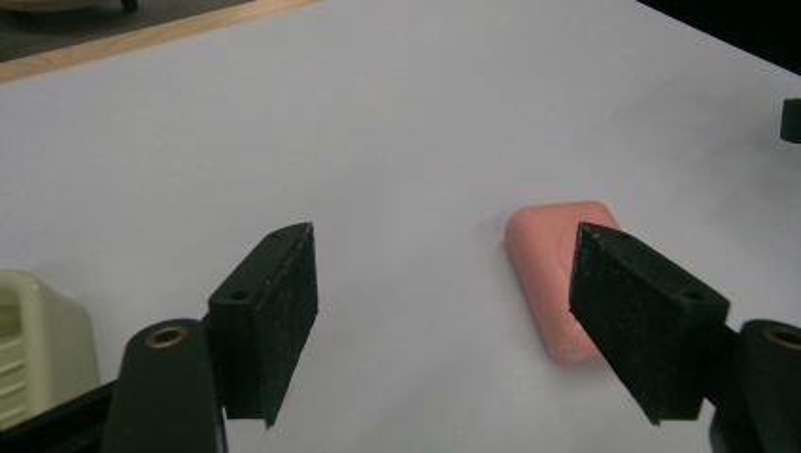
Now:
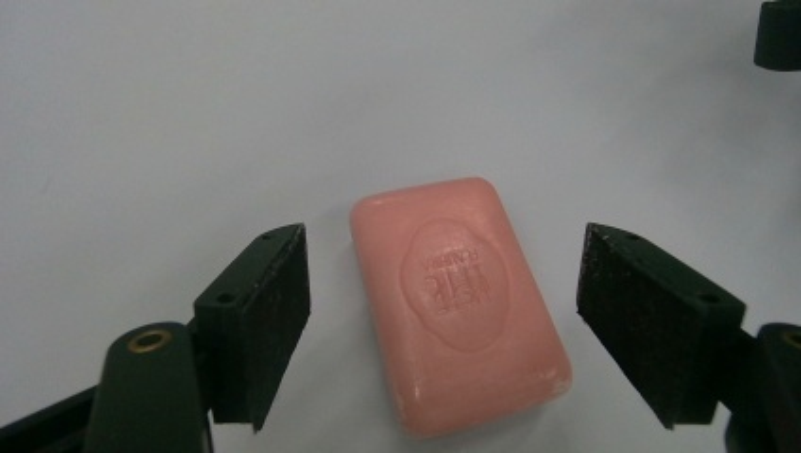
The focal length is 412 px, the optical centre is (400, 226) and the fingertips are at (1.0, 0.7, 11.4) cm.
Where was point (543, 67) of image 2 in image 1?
[624, 136]
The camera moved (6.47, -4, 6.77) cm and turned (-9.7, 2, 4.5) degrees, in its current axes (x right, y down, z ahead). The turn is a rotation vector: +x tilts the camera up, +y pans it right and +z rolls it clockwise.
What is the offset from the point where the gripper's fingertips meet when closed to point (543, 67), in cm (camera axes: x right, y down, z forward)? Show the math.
In image 1: (624, 136)
Lens distortion: small
Corrected for the turn = (624, 136) rotated by (9.7, -2, -4.5) degrees = (607, 44)
Parallax in x = 607 - 543 = 64 px
Pixels from centre = 607 - 400 = 207 px
Depth = (focal length × move right - pixels from centre × move ahead) / parallax = (412 × 6.47 - 207 × 6.77) / 64 = (2665.64 - 1401.39) / 64 = 1264.25 / 64 = 19.8 cm
Right of the camera ≈ 6.9 cm
Down from the camera ≈ -7.8 cm
Offset = (right, down, depth) - fingertips = (6.9, -7.8, 19.8) - (1.0, 0.7, 11.4) = (5.9, -8.5, 8.4) cm
Between the fingers? no
